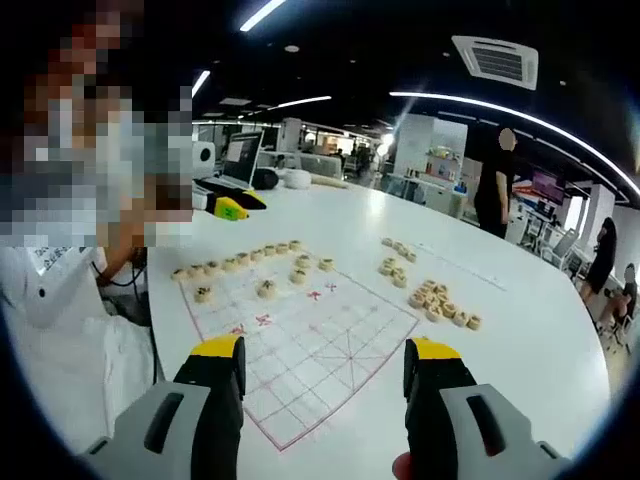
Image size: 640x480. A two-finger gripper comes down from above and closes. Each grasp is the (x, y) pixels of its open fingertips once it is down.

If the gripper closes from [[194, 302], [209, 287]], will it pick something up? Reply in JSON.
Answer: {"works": true}

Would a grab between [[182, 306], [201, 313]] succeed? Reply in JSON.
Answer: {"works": false, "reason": "misses"}

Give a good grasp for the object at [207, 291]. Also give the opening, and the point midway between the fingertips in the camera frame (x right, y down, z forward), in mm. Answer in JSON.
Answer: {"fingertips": [[192, 287], [220, 303]], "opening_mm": 61, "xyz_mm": [-169, 77, 258]}

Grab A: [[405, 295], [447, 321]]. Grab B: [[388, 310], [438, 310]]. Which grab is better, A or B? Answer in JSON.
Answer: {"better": "A", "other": "finger_hits_object"}

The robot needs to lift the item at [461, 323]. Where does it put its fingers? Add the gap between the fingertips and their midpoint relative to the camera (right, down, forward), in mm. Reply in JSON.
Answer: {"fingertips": [[449, 328], [455, 303]], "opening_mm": 74, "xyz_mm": [206, 119, 279]}

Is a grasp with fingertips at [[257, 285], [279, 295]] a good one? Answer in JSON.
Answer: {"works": true}

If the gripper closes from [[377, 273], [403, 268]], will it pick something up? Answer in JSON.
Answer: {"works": true}

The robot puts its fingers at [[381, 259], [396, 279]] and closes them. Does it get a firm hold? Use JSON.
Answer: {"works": false, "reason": "finger_hits_object"}

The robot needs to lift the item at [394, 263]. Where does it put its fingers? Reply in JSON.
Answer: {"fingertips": [[376, 271], [406, 272]]}

